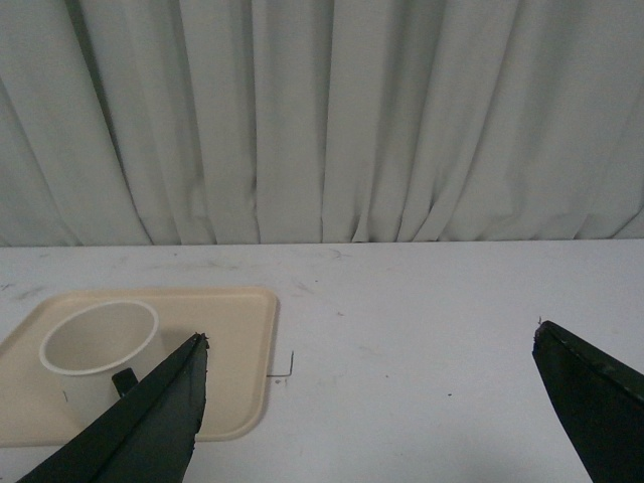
Find the gripper displacement, left-right and up-down in the camera view, that aligns it with the mug at (96, 347). (in inches)

left: 9.2, down: 8.5

Which way is the plate at (243, 352) from the hand, and how far along each of the hand's axes? (in inches)

left: 3.9, down: 10.3, forward: 10.1

Project the fingertip-to-mug at (96, 347) vector onto the approach axis: how long is it? (in inches)

8.5

